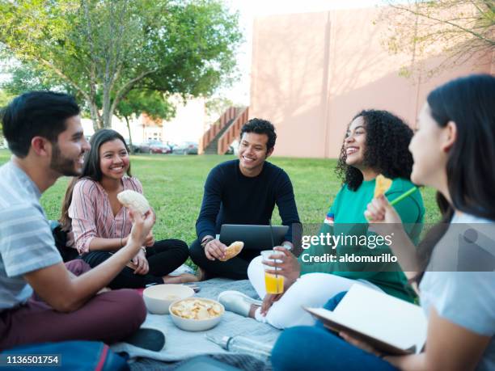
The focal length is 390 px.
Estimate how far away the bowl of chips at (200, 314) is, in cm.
263.5
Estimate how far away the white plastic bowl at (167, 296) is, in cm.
293.4
